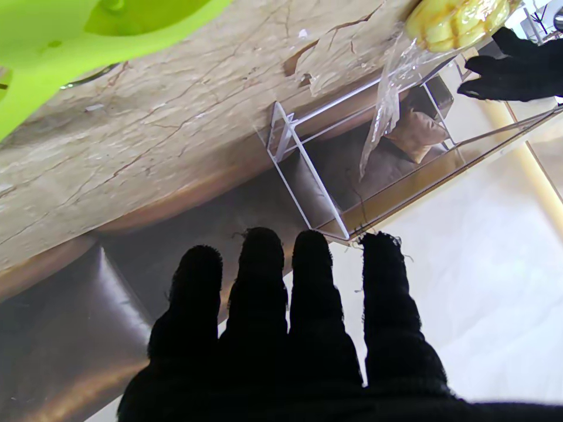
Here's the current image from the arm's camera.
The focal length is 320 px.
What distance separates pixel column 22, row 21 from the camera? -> Estimated at 0.084 m.
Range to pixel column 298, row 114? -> Looks like 0.429 m.
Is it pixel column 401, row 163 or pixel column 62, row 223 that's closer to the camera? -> Going with pixel column 62, row 223.
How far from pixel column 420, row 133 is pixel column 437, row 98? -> roughly 0.174 m
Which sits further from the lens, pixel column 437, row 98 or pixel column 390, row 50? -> It would be pixel column 437, row 98.
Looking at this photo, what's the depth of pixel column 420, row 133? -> Estimated at 0.906 m.
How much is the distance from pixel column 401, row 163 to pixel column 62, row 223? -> 0.745 m
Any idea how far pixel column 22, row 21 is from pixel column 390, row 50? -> The distance is about 0.369 m.
